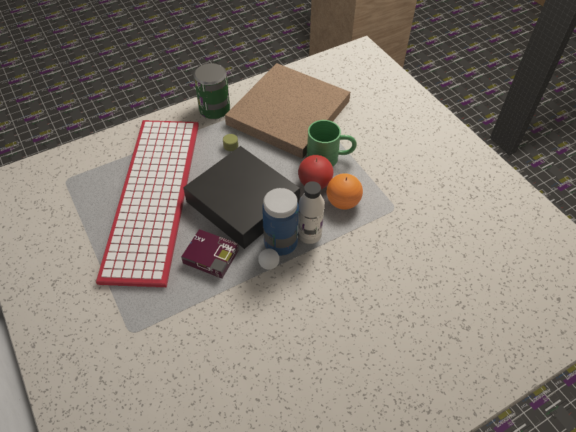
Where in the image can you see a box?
(286, 108)

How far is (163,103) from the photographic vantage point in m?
2.736

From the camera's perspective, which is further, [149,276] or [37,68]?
[37,68]

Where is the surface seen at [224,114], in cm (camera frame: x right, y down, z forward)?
(-15.0, -23.8, 131.4)

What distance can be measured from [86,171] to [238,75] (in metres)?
1.775

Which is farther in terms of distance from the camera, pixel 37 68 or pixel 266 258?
pixel 37 68

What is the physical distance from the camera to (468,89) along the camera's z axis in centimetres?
281.0

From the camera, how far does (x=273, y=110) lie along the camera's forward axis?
129.0cm

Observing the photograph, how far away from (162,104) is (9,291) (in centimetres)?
183.1

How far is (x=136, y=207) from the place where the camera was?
1133 mm

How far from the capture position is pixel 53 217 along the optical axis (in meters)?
1.138

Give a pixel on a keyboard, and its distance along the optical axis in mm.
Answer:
(150, 207), 1134 mm

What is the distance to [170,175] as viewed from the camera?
3.892ft

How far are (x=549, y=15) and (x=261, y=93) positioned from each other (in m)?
1.330

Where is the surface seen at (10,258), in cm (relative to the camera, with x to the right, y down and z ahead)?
(-53.5, 8.3, 107.7)

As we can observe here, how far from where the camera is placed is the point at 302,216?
104.3 cm

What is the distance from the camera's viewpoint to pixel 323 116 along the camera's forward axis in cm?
127.9

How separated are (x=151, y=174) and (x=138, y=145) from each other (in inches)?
3.72

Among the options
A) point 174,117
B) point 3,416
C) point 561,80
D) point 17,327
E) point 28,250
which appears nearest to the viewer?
point 3,416
